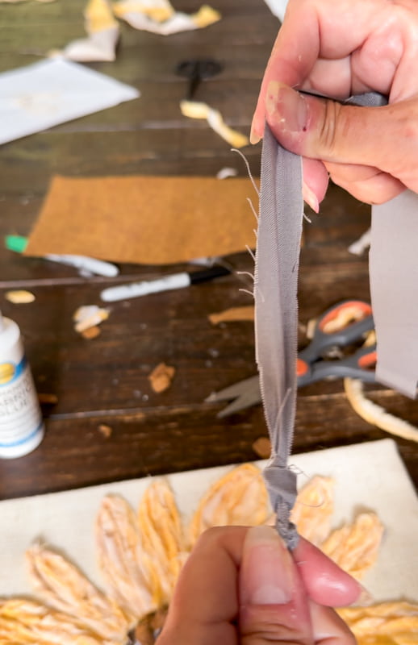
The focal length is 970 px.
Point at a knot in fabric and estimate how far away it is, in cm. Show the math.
Location: (282, 498)
Edge pixels: (274, 455), (290, 548)
Size in pixels = √((290 - 274)² + (548 - 455)²) = 94 px
True size ≈ 4.5 cm
Depth = focal length × true size / size in pixels = 970 × 4.5 / 94 = 46.4 cm
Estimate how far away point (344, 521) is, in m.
0.554
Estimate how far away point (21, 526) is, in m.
0.551
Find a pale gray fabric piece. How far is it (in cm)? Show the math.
Location: (280, 315)
Edge pixels: (267, 128), (290, 547)
Size in pixels = √((290 - 267)² + (547 - 128)²) = 420 px
True size ≈ 19.5 cm
Depth = focal length × true size / size in pixels = 970 × 19.5 / 420 = 45.0 cm
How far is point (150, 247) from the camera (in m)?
0.739
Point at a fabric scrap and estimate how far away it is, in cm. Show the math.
Location: (144, 218)
Edge pixels: (37, 221), (252, 216)
Size in pixels = √((252 - 37)² + (221 - 216)²) = 215 px
True size ≈ 17.0 cm
Depth = focal length × true size / size in pixels = 970 × 17.0 / 215 = 76.7 cm
